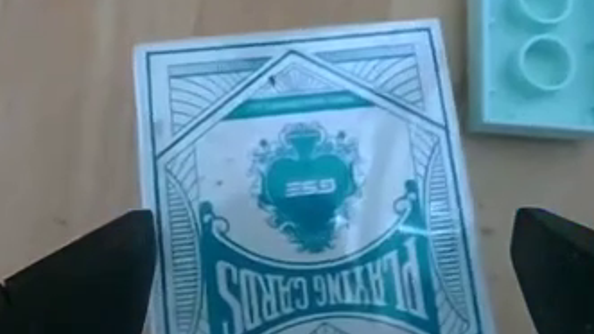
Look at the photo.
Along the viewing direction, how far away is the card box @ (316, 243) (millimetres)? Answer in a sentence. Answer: In camera coordinates, the card box @ (316, 243) has a depth of 112 mm.
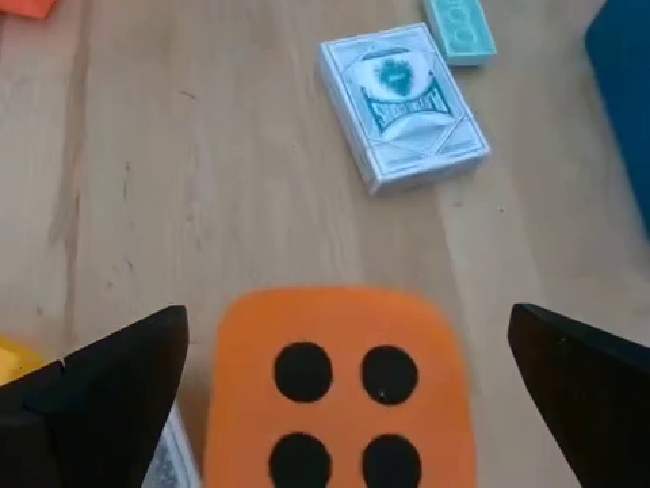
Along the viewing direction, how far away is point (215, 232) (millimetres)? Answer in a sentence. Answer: In camera coordinates, point (215, 232) has a depth of 218 mm.
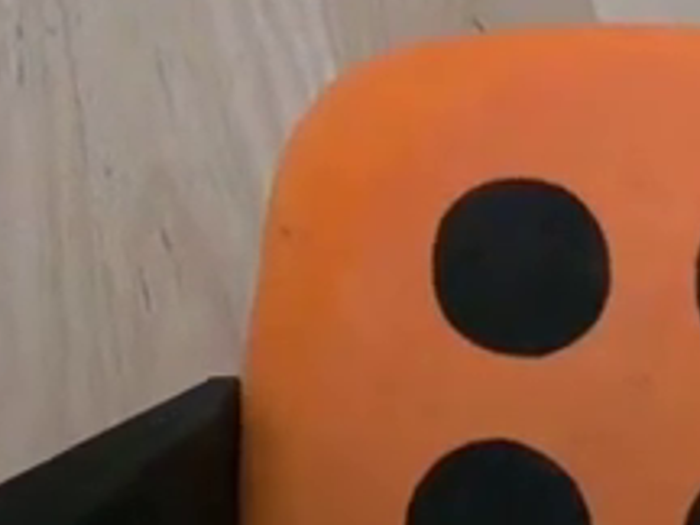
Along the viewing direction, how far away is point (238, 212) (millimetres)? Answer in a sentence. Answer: In camera coordinates, point (238, 212) has a depth of 187 mm.
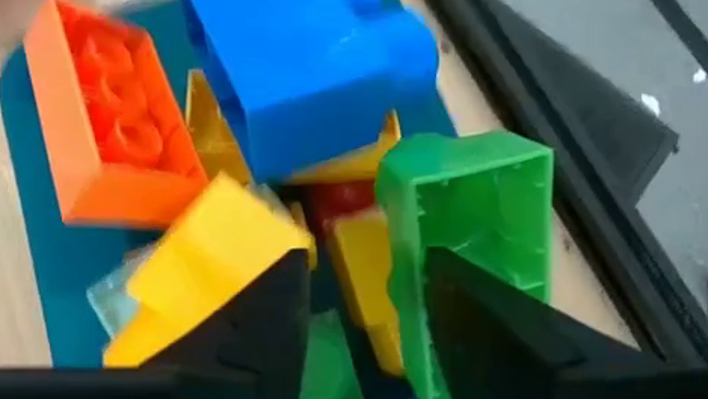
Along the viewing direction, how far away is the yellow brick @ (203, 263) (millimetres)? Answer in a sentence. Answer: In camera coordinates, the yellow brick @ (203, 263) has a depth of 116 mm.
